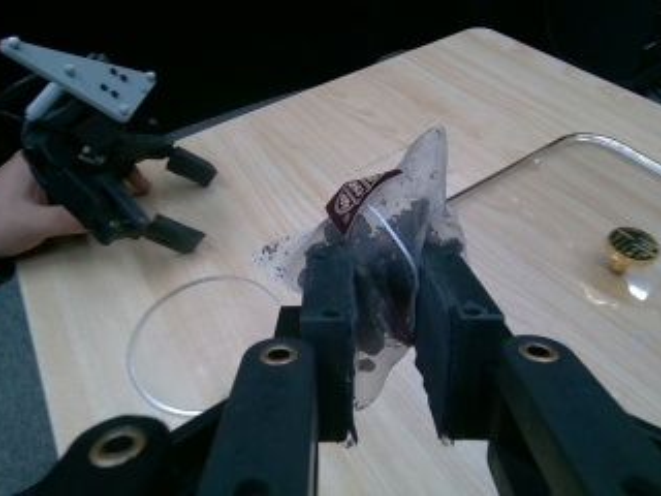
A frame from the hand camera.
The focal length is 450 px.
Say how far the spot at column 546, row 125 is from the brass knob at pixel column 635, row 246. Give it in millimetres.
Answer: 190 mm
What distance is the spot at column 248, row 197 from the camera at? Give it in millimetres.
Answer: 402 mm
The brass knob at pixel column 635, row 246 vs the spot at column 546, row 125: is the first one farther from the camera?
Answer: No
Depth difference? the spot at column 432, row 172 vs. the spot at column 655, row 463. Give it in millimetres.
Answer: 66 mm
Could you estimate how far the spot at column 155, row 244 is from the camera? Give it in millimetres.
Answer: 372 mm
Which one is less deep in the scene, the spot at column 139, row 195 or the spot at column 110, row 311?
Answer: The spot at column 110, row 311
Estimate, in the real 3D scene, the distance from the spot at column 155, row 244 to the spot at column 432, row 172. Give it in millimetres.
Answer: 310 mm
